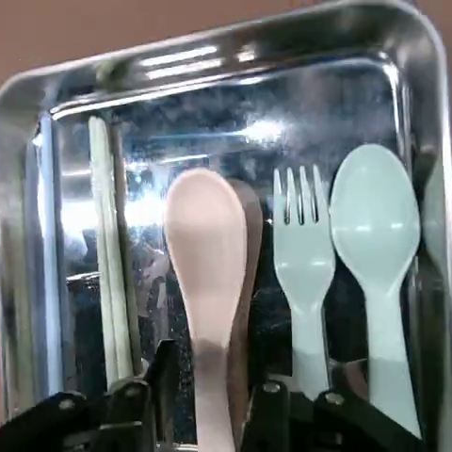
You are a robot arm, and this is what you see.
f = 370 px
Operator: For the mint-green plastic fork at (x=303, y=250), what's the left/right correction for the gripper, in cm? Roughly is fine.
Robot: That's 4 cm to the right.
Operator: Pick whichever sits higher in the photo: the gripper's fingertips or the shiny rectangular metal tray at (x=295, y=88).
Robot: In the photo, the shiny rectangular metal tray at (x=295, y=88) appears higher than the gripper's fingertips.
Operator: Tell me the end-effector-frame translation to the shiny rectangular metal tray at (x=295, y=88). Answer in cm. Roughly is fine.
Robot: Go 4 cm to the right, 11 cm up and 1 cm forward.
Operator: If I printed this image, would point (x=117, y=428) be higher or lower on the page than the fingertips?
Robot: In the image, point (x=117, y=428) appears lower than the fingertips.
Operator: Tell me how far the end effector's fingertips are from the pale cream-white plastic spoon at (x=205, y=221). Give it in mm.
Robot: 60 mm away.
